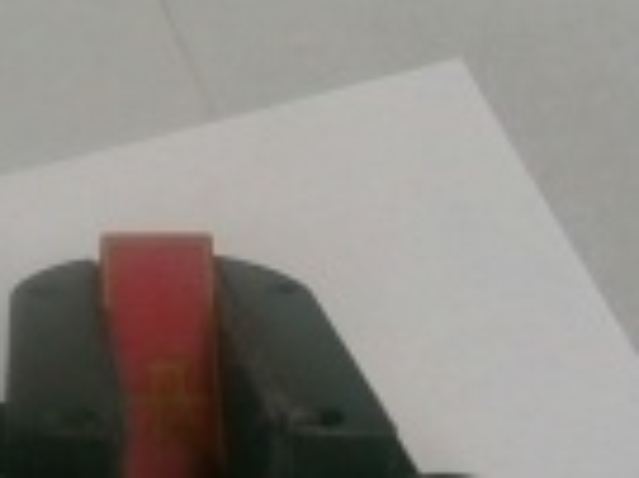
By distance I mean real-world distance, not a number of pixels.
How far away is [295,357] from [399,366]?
2.31 inches

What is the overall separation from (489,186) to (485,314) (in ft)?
0.069

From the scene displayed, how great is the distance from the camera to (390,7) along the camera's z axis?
0.175 meters

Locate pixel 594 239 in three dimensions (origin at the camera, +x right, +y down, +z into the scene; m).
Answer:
(0.037, 0.000, 0.160)

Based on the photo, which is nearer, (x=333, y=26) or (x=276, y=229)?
(x=276, y=229)

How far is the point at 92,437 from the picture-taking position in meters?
0.074

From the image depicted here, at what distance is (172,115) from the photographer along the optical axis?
15.7 cm

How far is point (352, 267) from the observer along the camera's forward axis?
150mm

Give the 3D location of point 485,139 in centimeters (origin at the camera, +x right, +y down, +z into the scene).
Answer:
(2.3, -1.5, 16.5)

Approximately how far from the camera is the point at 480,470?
0.456 ft

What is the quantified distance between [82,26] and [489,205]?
6.7 centimetres

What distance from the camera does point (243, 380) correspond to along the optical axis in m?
0.086

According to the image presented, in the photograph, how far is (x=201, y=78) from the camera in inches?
6.34

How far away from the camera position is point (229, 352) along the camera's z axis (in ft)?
0.298

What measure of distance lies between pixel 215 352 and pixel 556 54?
0.328 feet

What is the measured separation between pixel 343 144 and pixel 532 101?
0.101ft

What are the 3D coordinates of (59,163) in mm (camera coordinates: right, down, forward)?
(-38, -11, 148)

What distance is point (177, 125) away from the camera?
15.6cm

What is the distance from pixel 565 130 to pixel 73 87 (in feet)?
0.244
